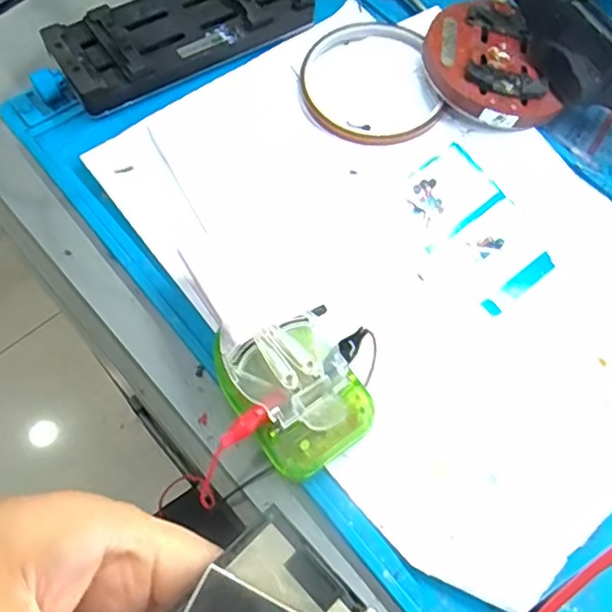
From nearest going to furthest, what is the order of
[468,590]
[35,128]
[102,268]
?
[468,590] < [102,268] < [35,128]

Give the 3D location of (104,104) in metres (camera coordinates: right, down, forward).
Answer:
(-0.110, -0.110, 0.336)

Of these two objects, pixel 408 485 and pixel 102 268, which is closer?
pixel 408 485

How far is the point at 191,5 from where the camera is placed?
366mm

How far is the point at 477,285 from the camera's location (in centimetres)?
30.5

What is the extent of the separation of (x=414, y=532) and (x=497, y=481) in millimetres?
43

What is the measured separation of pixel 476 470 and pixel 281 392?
0.094 meters

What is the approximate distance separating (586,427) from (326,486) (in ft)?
0.395

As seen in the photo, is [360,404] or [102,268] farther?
[102,268]

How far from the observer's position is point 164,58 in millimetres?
347

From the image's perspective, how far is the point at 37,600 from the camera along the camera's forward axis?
167mm

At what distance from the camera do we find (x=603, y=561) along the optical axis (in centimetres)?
21.6

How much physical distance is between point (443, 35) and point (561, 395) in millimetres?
211

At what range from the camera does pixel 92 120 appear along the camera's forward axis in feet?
1.124

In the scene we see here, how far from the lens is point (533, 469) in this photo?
26.6cm

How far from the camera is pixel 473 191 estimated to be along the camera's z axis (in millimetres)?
328

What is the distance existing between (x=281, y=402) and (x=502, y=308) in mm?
125

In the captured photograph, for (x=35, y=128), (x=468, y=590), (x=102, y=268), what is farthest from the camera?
(x=35, y=128)

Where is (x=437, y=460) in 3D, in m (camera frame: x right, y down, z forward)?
(0.057, 0.067, 0.267)

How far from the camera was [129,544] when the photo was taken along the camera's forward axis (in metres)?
0.182

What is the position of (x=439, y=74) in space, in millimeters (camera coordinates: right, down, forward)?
(75, -129, 343)

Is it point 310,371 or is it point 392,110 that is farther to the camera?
point 392,110

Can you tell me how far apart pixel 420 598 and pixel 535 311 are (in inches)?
5.62
